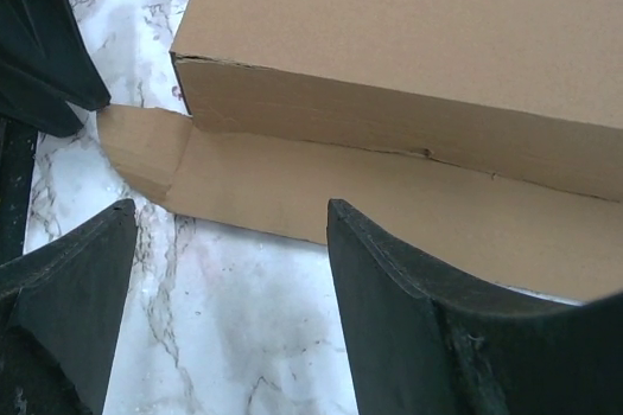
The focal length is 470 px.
Is the fingertip distance to the cardboard at (411,8) shorter than 0.2 m? -> Yep.
